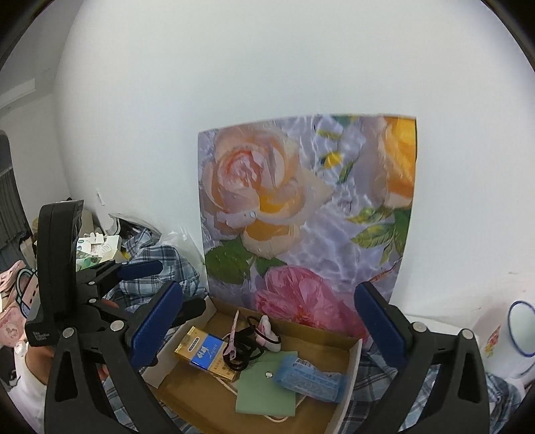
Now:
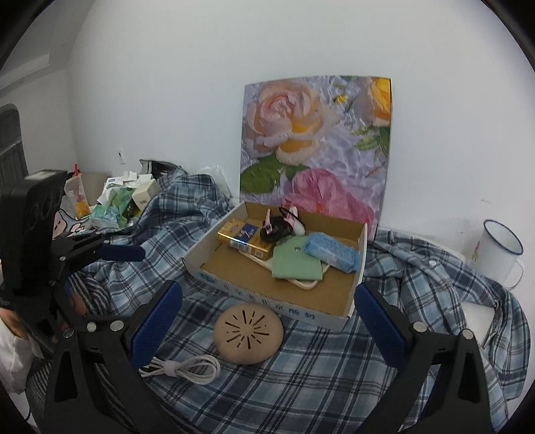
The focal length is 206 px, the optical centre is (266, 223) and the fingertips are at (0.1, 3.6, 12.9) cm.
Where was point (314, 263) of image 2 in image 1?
[287, 397]
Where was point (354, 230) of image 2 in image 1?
[345, 343]
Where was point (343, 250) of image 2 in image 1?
[324, 385]
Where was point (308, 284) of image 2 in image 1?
[279, 419]
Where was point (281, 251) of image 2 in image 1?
[248, 378]
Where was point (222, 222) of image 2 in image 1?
[180, 333]
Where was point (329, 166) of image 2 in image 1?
[315, 265]
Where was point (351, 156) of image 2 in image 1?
[347, 254]
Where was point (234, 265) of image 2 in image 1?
[195, 387]
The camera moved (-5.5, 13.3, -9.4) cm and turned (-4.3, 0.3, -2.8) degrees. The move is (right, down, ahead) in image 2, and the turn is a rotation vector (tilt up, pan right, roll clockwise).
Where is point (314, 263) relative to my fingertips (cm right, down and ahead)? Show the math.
In image 1: (287, 397)
Lens distortion: too large to triangulate
Depth by eye: about 28.4 cm
Right of the camera: about 6.8 cm
Down from the camera: about 5.7 cm
Offset = (right, down, depth) - fingertips = (6.8, 5.7, 28.4) - (0.1, 3.6, 12.9) = (6.7, 2.1, 15.5) cm
Between the fingers? no
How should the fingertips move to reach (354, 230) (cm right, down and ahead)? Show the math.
In image 1: (345, 343)
Lens distortion: too large to triangulate
Depth by eye: about 33.0 cm
Right of the camera: about 14.9 cm
Down from the camera: about 1.3 cm
Offset = (right, down, depth) - fingertips = (14.9, 1.3, 33.0) - (0.1, 3.6, 12.9) = (14.8, -2.3, 20.1) cm
Between the fingers? no
